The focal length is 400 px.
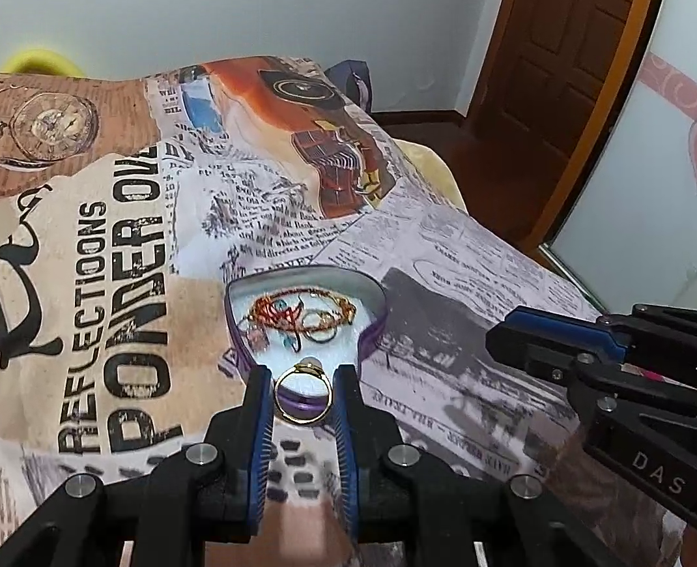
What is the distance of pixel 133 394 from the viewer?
19.3cm

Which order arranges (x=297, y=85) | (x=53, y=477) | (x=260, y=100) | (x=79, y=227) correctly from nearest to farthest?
(x=53, y=477) → (x=79, y=227) → (x=260, y=100) → (x=297, y=85)

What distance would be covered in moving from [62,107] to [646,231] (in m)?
1.38

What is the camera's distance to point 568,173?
1.09 meters

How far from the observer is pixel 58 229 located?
24.5cm

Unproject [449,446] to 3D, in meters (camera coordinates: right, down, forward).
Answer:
(0.059, 0.092, 0.210)

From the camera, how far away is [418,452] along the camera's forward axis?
82mm

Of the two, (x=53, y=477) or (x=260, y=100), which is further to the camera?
(x=260, y=100)

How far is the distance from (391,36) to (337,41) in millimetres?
295

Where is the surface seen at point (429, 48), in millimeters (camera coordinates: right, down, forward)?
(430, -1153, 1718)

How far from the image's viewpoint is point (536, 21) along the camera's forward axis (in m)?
1.48

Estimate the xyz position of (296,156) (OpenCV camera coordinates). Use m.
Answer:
(-0.062, -0.155, 0.472)

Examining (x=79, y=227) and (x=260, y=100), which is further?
(x=260, y=100)

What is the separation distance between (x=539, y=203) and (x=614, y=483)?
1.83 m

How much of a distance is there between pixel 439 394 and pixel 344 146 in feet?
1.16

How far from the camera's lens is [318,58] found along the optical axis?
1.45m

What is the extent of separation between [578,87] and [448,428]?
6.078 feet

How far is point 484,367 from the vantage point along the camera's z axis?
0.26m

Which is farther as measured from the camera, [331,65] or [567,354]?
[331,65]

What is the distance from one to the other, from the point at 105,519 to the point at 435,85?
2.23m

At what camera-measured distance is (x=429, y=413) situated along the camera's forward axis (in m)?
0.23

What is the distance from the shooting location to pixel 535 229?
127.1 centimetres

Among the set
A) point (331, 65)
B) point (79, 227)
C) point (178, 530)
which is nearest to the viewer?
point (178, 530)
